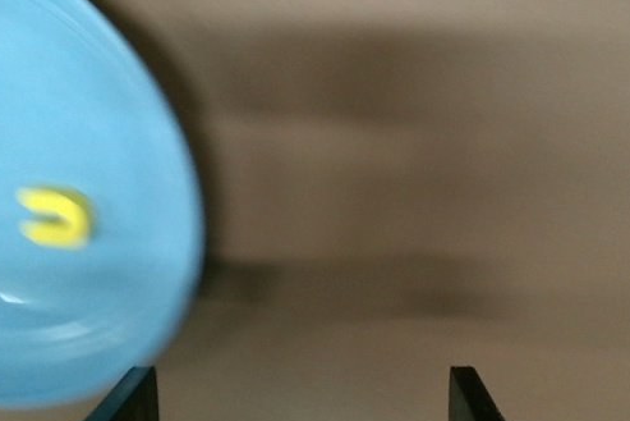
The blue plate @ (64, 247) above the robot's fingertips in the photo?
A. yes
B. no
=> A
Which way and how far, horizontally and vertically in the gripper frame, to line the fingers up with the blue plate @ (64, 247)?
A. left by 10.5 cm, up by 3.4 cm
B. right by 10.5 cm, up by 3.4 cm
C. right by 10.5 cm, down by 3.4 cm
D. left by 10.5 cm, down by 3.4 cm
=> A
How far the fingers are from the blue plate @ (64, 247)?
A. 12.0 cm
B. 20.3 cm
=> A
